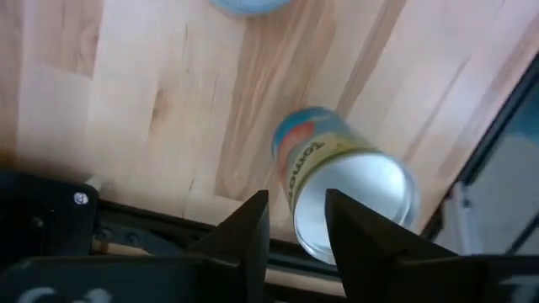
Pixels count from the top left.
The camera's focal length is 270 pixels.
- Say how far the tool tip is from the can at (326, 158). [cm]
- Around 4.0 centimetres, I'd say.
